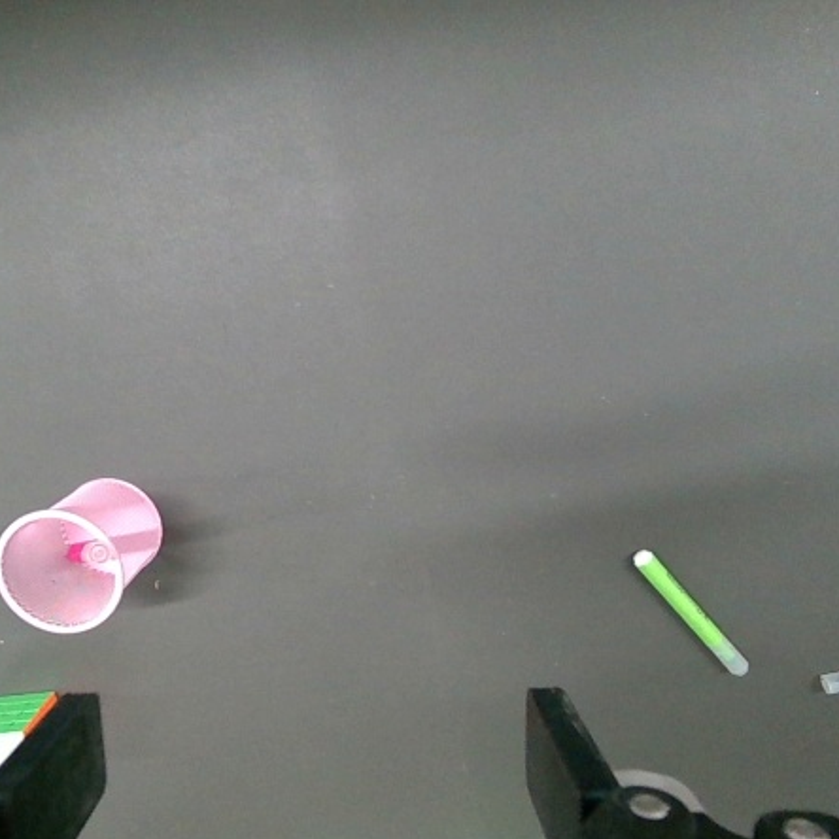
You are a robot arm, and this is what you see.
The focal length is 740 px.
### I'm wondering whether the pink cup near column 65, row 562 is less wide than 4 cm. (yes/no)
no

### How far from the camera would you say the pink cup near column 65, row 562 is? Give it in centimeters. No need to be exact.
58 cm

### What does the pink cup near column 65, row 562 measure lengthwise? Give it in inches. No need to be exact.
5 in

